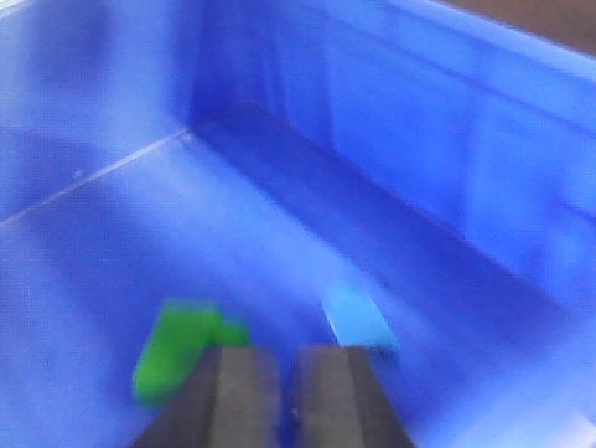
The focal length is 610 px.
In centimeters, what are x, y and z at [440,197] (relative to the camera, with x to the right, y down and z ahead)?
(10.1, -1.9, 44.4)

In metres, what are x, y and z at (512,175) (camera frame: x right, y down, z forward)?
(0.129, -0.029, 0.379)

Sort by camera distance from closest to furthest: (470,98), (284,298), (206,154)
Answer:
1. (470,98)
2. (284,298)
3. (206,154)

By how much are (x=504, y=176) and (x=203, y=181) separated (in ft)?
0.805

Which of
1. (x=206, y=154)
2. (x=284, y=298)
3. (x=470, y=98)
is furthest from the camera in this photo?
(x=206, y=154)

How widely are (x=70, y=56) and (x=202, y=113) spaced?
0.459ft

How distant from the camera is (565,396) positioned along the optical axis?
245mm

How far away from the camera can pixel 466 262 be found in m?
0.436

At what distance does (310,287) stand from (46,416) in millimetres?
190

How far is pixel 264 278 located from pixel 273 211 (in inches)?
2.54

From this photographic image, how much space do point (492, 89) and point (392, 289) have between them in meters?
0.148

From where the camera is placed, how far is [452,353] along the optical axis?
39.5 centimetres

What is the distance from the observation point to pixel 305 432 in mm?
92

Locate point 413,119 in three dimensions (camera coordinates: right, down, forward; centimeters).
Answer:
(7.8, -7.1, 42.1)

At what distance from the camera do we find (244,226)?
18.97 inches

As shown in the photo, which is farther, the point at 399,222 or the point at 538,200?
the point at 399,222

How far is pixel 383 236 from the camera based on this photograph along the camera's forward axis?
45.8 cm

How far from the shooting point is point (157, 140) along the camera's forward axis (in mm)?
556

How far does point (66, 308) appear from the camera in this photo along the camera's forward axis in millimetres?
447

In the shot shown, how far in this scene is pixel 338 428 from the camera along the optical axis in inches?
3.65

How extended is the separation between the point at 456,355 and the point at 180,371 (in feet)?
0.561

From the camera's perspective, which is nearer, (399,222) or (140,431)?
(140,431)

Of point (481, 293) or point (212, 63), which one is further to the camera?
point (212, 63)
